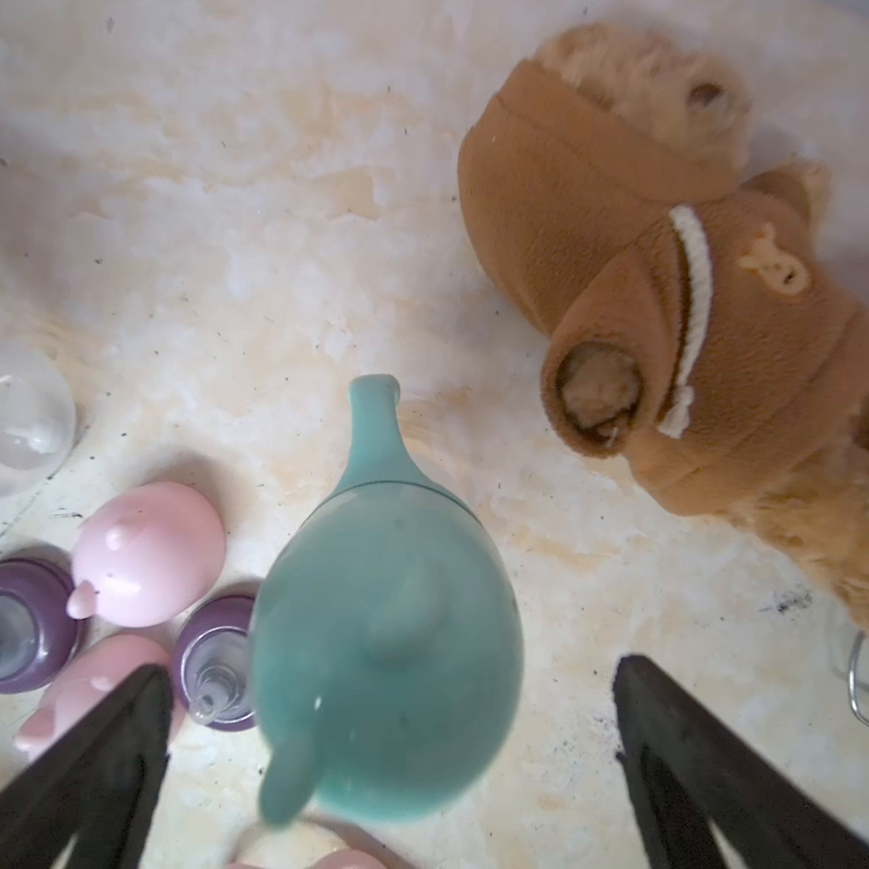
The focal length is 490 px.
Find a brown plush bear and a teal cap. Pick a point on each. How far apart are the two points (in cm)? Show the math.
Brown plush bear: at (665, 298), depth ≈ 17.9 cm
Teal cap: at (386, 661), depth ≈ 9.4 cm
Difference in the image plane ≈ 13.3 cm
Depth difference = 17.9 - 9.4 = 8.5 cm
Distance = √(difference in the image plane² + depth difference²) = √(13.3² + 8.5²) = 15.8 cm
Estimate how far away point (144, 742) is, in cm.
8.7
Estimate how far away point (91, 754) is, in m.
0.07
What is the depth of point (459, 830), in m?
0.27
